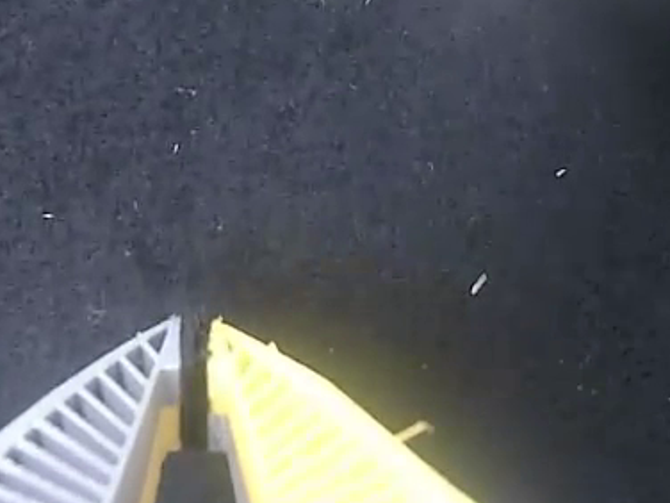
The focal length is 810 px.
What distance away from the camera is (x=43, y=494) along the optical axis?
3.59 inches

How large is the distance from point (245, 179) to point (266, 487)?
2.84 inches

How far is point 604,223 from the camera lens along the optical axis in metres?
0.15

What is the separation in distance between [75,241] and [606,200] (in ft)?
0.33

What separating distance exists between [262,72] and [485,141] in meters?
0.04

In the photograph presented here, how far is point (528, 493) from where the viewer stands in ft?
0.49

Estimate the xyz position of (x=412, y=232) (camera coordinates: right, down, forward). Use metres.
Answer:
(0.015, -0.004, 0.154)

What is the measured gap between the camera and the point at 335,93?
15.7 cm

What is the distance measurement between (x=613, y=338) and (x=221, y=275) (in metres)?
0.07

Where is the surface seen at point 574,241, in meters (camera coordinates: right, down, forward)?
(0.044, -0.002, 0.155)

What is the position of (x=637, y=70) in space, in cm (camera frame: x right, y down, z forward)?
(5.7, -3.5, 15.9)

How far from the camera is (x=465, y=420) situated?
0.15 meters

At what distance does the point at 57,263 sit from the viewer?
0.495 feet

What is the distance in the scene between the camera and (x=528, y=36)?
0.16m

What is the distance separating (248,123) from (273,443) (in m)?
0.07

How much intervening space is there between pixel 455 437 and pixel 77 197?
0.274 feet

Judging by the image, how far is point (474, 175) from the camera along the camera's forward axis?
0.511ft

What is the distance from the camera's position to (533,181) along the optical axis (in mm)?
156
